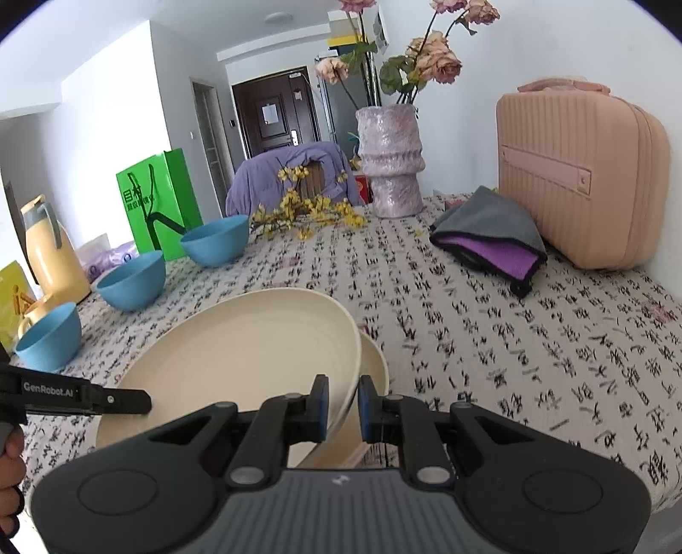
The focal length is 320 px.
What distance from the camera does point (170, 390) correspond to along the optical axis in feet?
0.64

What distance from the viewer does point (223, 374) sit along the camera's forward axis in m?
0.20

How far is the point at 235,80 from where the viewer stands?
370.6cm

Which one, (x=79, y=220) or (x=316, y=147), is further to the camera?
(x=79, y=220)

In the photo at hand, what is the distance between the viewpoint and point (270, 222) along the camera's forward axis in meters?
0.68

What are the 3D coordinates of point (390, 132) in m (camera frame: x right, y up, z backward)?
(0.092, 0.338, -0.538)

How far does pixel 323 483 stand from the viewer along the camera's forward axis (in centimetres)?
5.4

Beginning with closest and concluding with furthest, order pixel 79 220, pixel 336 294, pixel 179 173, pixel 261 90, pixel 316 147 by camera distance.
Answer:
1. pixel 336 294
2. pixel 179 173
3. pixel 316 147
4. pixel 79 220
5. pixel 261 90

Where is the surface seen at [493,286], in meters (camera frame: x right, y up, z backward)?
(0.180, 0.026, -0.348)

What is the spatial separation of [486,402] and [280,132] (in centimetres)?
499.4

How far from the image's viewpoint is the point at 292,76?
148.58 inches

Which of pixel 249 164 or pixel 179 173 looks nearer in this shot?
pixel 179 173

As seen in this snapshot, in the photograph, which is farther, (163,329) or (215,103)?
(215,103)

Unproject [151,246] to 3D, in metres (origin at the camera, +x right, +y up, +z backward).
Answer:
(-0.483, 0.156, -0.690)

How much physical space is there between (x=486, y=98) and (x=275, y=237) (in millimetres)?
736

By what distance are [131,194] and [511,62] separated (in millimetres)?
980

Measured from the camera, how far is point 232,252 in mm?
561

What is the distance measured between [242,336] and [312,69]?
4958 mm

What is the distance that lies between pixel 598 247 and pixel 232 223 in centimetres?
64.5

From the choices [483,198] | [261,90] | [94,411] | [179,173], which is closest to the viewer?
[94,411]

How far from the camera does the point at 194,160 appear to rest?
2.82 m

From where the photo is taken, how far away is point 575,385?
20.1cm

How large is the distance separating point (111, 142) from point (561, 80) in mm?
3479
